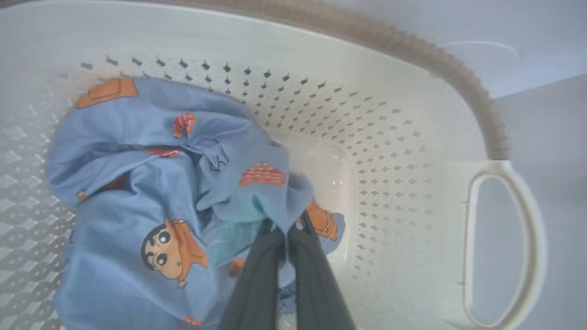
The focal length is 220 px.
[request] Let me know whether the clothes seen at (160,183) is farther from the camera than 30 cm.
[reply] No.
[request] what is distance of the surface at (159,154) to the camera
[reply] 14.0 cm.
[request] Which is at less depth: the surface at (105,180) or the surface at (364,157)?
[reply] The surface at (105,180).
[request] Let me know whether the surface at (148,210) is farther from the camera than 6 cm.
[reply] Yes.
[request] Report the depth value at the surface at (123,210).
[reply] 13.1 cm.
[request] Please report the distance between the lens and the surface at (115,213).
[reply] 13.2 cm.
